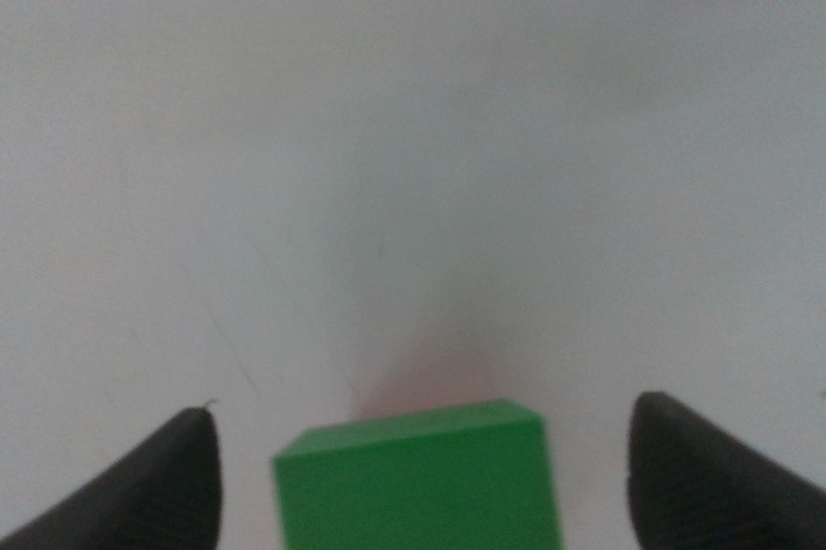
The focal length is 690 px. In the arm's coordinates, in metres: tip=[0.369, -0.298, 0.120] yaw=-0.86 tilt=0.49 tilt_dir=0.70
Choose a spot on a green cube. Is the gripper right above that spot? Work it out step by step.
Green cube: pixel (413, 489)
Where the gripper would land: (430, 444)
Error right in the picture ~ -0.004 m
Error up in the picture ~ -0.007 m
Picture right, in the arm's axes = (cos(yaw), sin(yaw)) = (cos(-0.86), sin(-0.86)) = (0.652, -0.758)
Picture up, in the arm's axes = (-sin(yaw), cos(yaw)) = (0.758, 0.652)
Move = error right * picture right + error up * picture up = -0.004 * (0.652, -0.758) + (-0.007) * (0.758, 0.652) = (-0.008, -0.002) m
Target = tip + move = (0.369, -0.298) + (-0.008, -0.002) = (0.361, -0.300) m
Distance to move = sqrt((-0.008)**2 + (-0.002)**2) = 0.008 m
Lined up (within 0.02 m)? 0.008 < 0.02, so yes
